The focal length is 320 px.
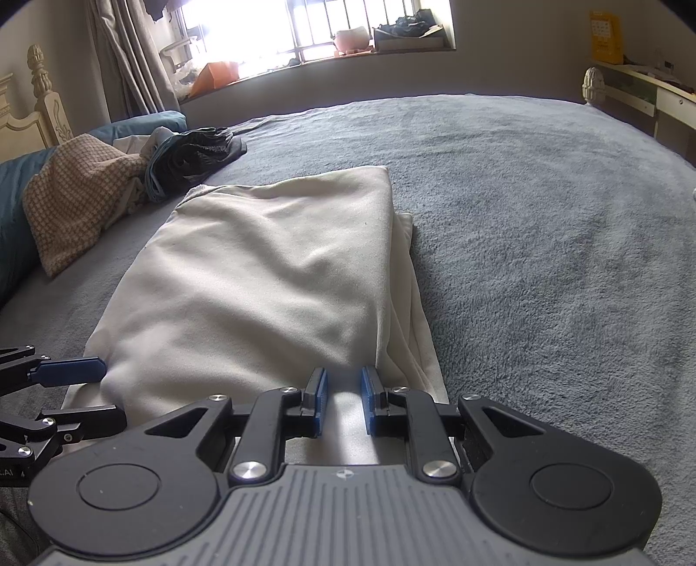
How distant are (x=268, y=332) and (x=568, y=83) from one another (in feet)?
5.843

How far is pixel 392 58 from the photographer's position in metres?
1.184

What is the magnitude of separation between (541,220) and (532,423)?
241 mm

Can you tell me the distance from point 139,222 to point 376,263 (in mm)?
447

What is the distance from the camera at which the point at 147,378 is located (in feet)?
0.458

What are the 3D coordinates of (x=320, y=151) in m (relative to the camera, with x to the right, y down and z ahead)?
(-0.039, -0.233, 0.470)

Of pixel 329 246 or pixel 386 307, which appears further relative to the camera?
pixel 329 246

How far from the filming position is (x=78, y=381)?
16.5cm

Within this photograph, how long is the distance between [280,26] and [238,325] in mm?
2340

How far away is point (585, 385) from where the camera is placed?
0.451ft

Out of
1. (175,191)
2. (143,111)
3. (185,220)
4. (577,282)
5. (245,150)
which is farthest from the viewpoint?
(143,111)

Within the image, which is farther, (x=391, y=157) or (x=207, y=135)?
(x=207, y=135)

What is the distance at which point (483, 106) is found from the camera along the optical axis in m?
0.589

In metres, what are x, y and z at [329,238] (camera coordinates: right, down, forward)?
(-0.010, -0.039, 0.203)

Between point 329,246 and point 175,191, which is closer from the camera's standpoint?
point 329,246

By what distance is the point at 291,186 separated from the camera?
11.00 inches

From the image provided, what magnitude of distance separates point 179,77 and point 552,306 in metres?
2.034

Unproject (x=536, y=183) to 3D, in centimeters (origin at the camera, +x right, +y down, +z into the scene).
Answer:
(21.1, -12.8, 29.6)

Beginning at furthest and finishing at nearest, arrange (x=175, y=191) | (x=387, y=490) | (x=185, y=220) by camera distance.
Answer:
1. (x=175, y=191)
2. (x=185, y=220)
3. (x=387, y=490)

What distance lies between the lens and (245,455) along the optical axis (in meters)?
0.060

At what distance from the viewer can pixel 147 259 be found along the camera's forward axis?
23.1cm

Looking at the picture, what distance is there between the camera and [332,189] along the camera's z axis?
0.813 ft

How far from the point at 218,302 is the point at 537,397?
0.187 m
